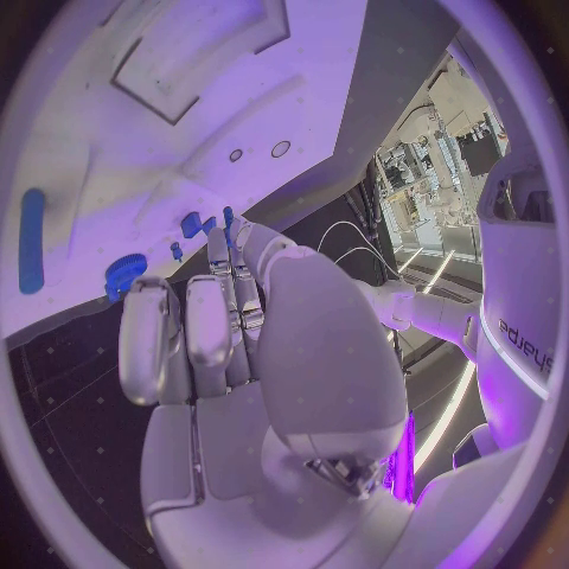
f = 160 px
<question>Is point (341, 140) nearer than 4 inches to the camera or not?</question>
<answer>no</answer>
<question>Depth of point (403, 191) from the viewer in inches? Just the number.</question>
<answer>89.8</answer>
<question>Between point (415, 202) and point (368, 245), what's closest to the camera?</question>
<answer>point (368, 245)</answer>
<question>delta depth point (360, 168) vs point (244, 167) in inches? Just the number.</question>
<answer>9.0</answer>
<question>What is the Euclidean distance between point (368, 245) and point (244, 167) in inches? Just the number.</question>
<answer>25.2</answer>
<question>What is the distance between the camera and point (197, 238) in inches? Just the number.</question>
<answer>9.5</answer>
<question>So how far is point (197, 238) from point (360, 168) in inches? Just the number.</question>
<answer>17.4</answer>
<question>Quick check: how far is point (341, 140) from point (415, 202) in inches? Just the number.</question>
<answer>140.4</answer>
